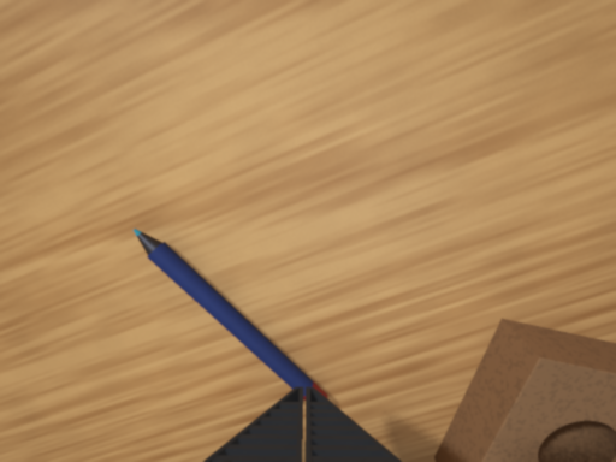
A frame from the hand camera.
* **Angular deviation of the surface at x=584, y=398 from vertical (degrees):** 90
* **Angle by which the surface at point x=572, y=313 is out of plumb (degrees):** 90
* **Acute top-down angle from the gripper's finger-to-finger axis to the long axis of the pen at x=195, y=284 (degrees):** 48
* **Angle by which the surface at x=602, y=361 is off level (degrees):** 90
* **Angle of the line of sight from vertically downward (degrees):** 18
